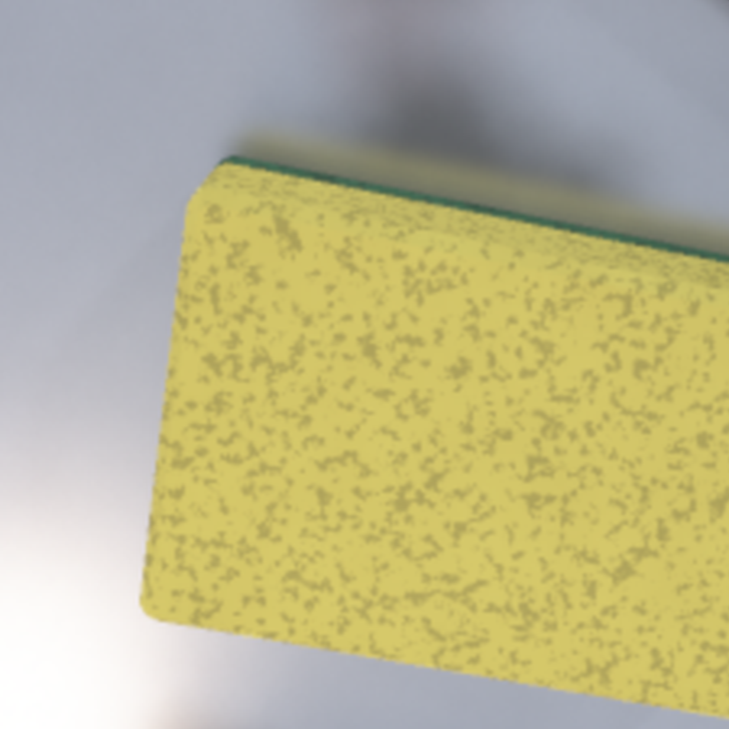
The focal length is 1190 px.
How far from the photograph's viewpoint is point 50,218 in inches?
7.99

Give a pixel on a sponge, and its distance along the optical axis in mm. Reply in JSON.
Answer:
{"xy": [513, 442], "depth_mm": 182}

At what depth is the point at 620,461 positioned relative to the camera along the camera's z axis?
18.3cm

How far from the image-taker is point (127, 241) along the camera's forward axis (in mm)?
204

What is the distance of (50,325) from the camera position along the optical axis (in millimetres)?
209
